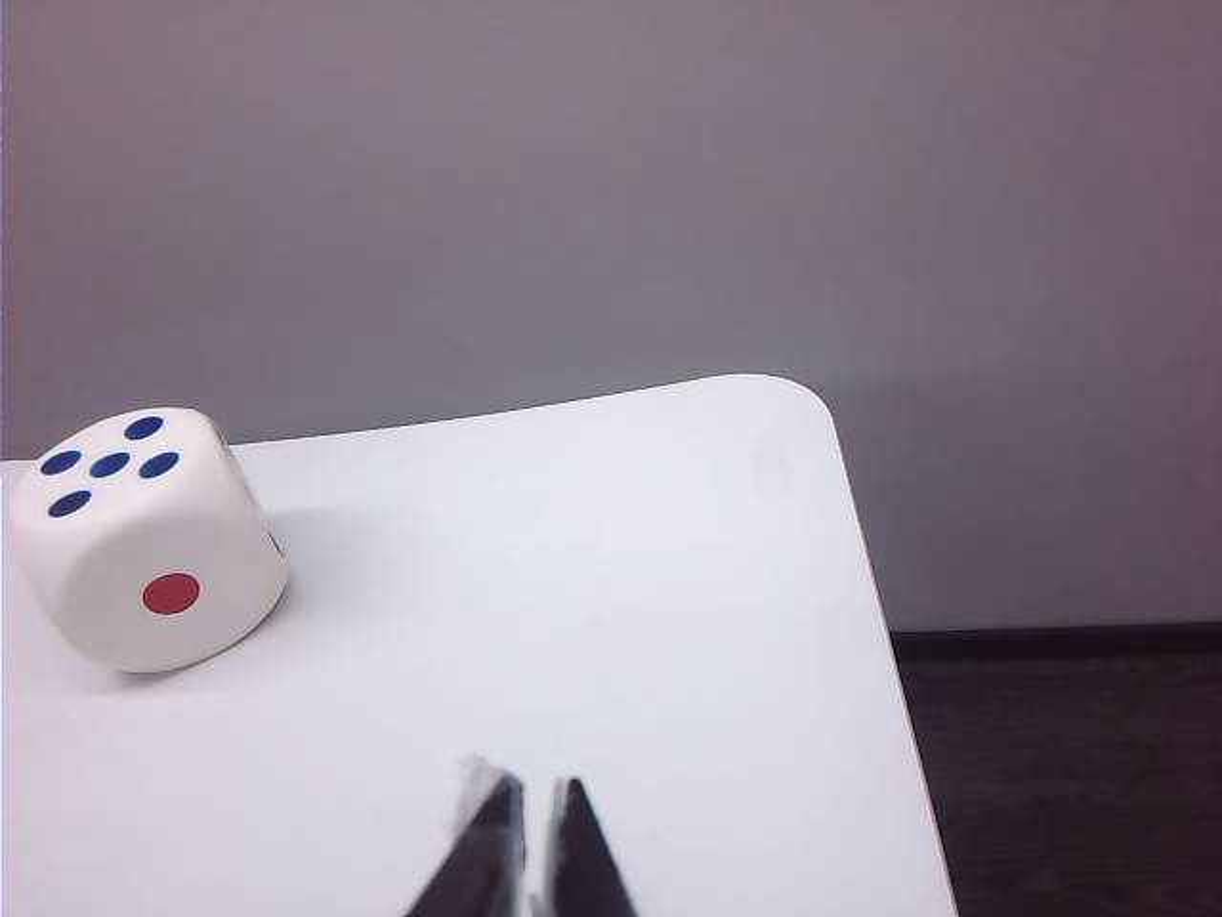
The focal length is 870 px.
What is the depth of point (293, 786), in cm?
32.4
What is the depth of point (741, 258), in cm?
77.5
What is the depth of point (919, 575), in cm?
103.0
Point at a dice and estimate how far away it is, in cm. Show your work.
Pixel: (149, 558)
Edge pixels: (86, 430), (200, 657)
Size in the image = √((200 - 86)² + (657 - 430)²) = 254 px
Actual size ≈ 10.8 cm
Distance from the camera = focal length × actual size / size in the image = 870 × 10.8 / 254 = 37.0 cm
